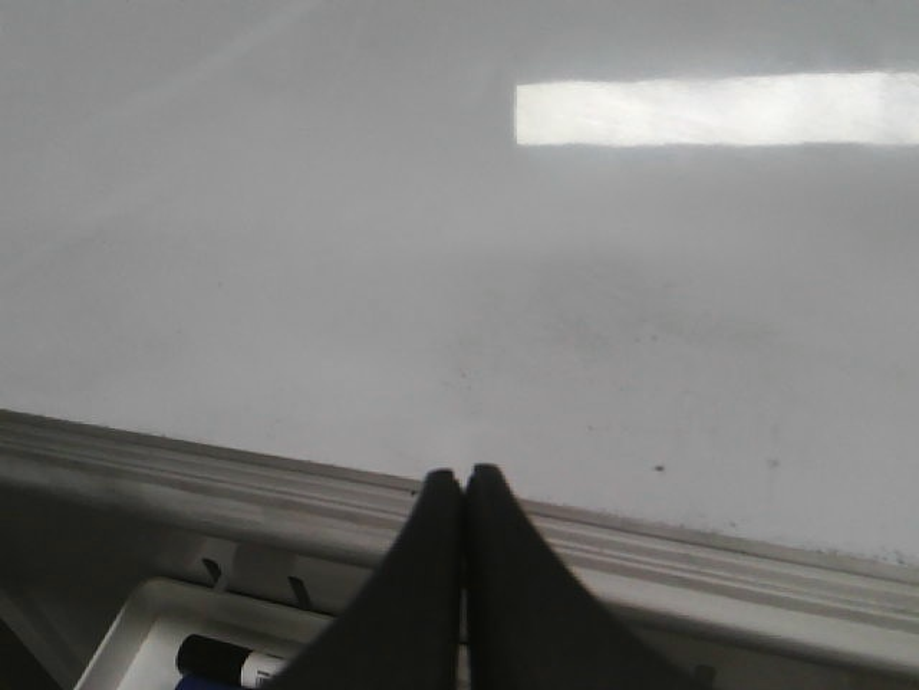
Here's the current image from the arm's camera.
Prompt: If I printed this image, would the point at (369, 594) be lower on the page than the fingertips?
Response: Yes.

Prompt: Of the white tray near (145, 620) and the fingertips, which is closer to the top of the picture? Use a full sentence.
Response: The fingertips are closer to the top edge than the white tray near (145, 620).

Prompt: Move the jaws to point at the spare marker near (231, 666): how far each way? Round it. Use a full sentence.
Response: To point right at the spare marker near (231, 666), I need to shift 4 inches to the left and 6 inches down.

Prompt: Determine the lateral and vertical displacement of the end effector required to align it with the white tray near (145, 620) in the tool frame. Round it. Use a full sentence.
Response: Relative to where the gripper currently aims, the white tray near (145, 620) lies 5 inches to the left and 6 inches down.

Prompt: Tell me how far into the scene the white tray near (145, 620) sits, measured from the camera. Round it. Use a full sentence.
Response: The depth of the white tray near (145, 620) is 12 inches.

